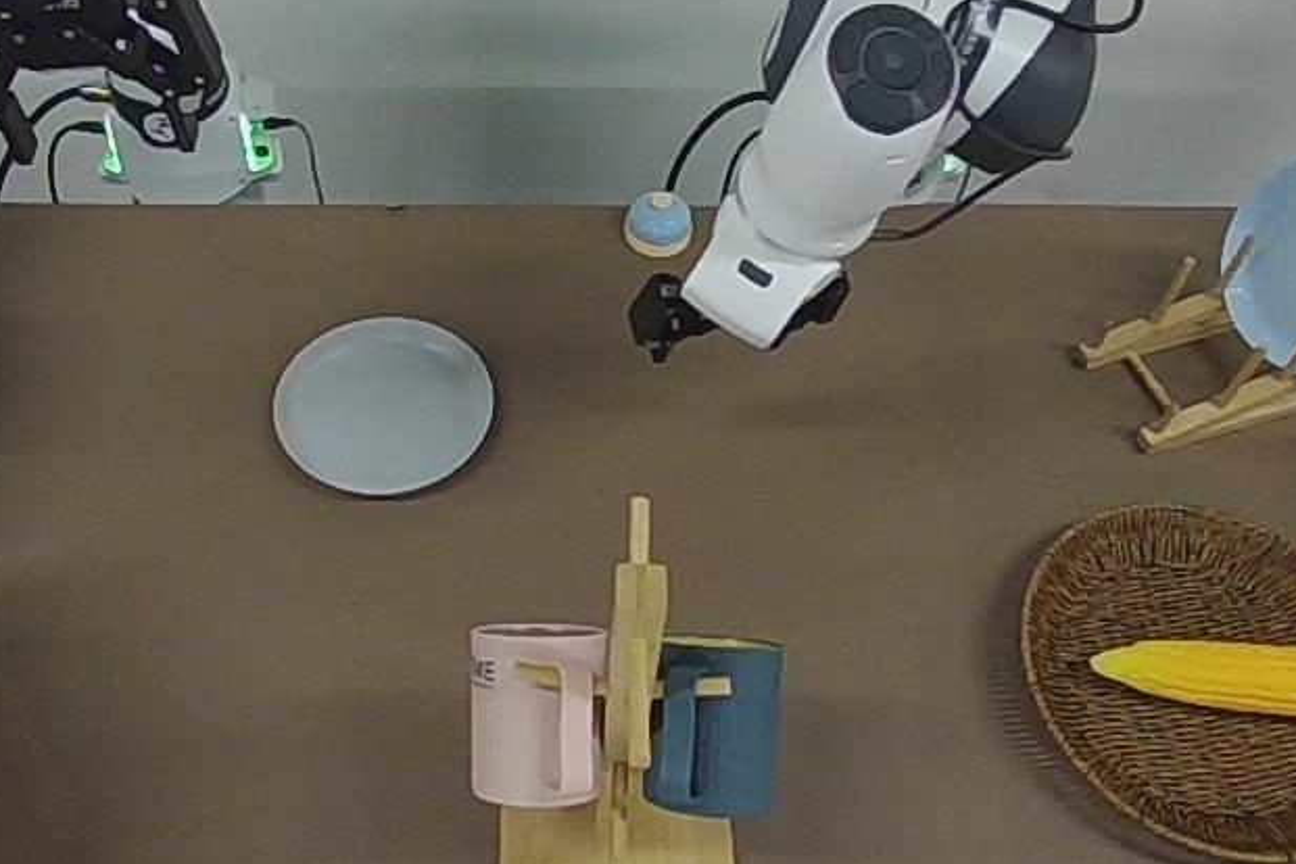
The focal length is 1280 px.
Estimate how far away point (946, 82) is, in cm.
65.9
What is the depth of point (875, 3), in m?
0.67
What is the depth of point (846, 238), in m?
0.75
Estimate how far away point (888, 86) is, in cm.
65.3
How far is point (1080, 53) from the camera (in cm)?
71.8
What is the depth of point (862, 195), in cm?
70.1
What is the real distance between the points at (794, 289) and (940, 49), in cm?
16.5
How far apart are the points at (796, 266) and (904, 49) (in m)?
0.15
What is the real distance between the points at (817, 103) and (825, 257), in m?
0.12
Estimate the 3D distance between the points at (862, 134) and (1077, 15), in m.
0.17
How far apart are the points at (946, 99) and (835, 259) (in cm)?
13.6
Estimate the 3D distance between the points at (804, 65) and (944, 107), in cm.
7.6
